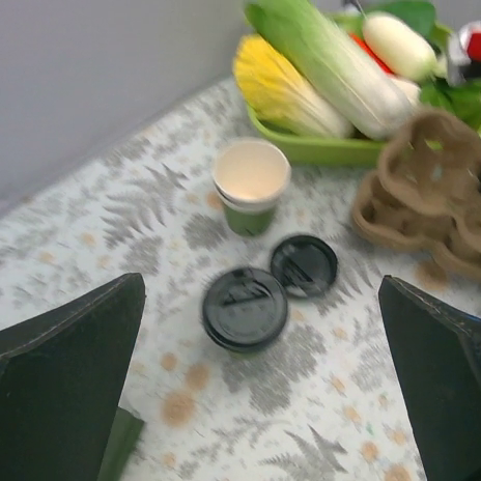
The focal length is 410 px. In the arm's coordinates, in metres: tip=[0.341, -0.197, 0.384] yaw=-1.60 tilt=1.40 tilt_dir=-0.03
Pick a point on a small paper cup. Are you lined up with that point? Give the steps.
Small paper cup: pixel (251, 169)
Spot straight below the gripper: (249, 410)
Offset right in the image ≈ -0.007 m
Offset up in the image ≈ 0.247 m
Image right, in the arm's axes = (cos(yaw), sin(yaw)) = (cos(-1.60), sin(-1.60)) = (-0.029, -1.000)
Image up, in the arm's axes = (-sin(yaw), cos(yaw)) = (1.000, -0.029)
Move = offset right × image right + offset up × image up = -0.007 × (-0.029, -1.000) + 0.247 × (1.000, -0.029) = (0.247, 0.000) m
Target = tip + move = (0.341, -0.197) + (0.247, 0.000) = (0.588, -0.197) m
Distance to move = √(0.247² + 0.000²) = 0.247 m
Lined up (within 0.02 m)? 0.247 ≥ 0.02, so no
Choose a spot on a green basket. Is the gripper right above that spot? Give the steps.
Green basket: pixel (302, 149)
Spot straight below the gripper: (249, 410)
Offset right in the image ≈ 0.063 m
Offset up in the image ≈ 0.332 m
Image right, in the arm's axes = (cos(yaw), sin(yaw)) = (cos(-1.60), sin(-1.60)) = (-0.029, -1.000)
Image up, in the arm's axes = (-sin(yaw), cos(yaw)) = (1.000, -0.029)
Move = offset right × image right + offset up × image up = 0.063 × (-0.029, -1.000) + 0.332 × (1.000, -0.029) = (0.330, -0.073) m
Target = tip + move = (0.341, -0.197) + (0.330, -0.073) = (0.671, -0.270) m
Distance to move = √(0.330² + (-0.073)²) = 0.338 m
Lined up (within 0.02 m)? 0.338 ≥ 0.02, so no
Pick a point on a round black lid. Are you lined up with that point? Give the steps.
Round black lid: pixel (305, 262)
Spot straight below the gripper: (249, 410)
Offset right in the image ≈ 0.070 m
Offset up in the image ≈ 0.183 m
Image right, in the arm's axes = (cos(yaw), sin(yaw)) = (cos(-1.60), sin(-1.60)) = (-0.029, -1.000)
Image up, in the arm's axes = (-sin(yaw), cos(yaw)) = (1.000, -0.029)
Move = offset right × image right + offset up × image up = 0.070 × (-0.029, -1.000) + 0.183 × (1.000, -0.029) = (0.181, -0.075) m
Target = tip + move = (0.341, -0.197) + (0.181, -0.075) = (0.522, -0.272) m
Distance to move = √(0.181² + (-0.075)²) = 0.196 m
Lined up (within 0.02 m)? 0.196 ≥ 0.02, so no
